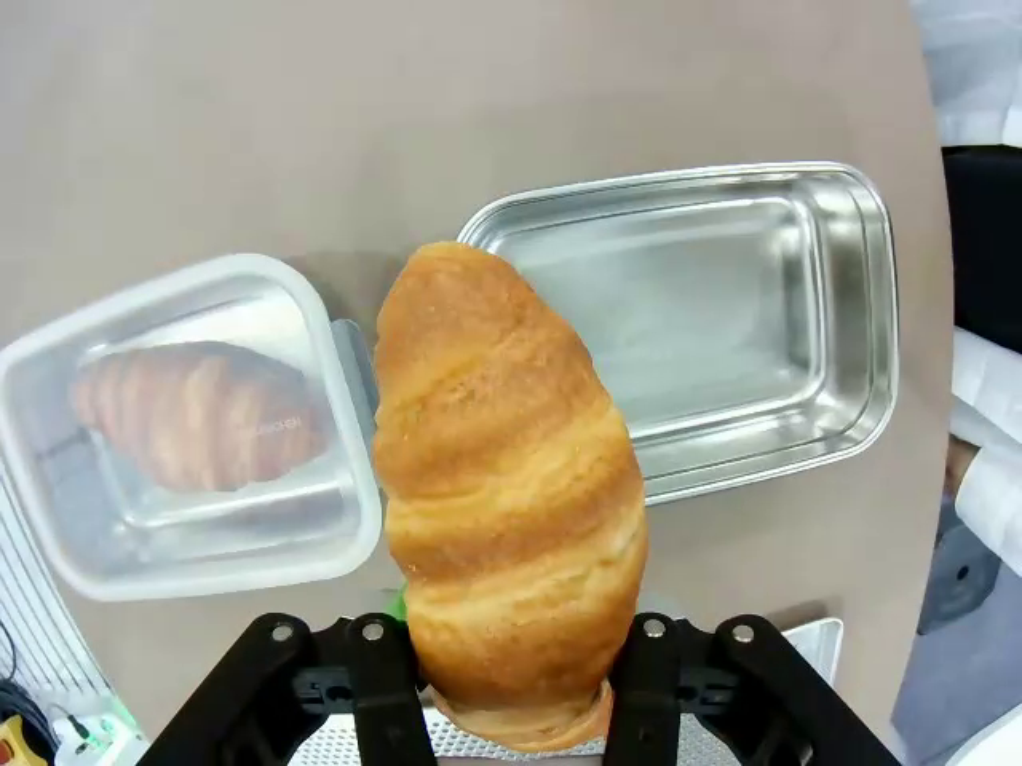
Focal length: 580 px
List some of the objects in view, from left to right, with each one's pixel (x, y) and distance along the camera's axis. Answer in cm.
- clear plastic lidded container: [198, 430]; 23.3 cm
- croissant: [200, 415]; 23.3 cm
- croissant: [516, 525]; 9.3 cm
- rectangular metal tray: [741, 321]; 26.4 cm

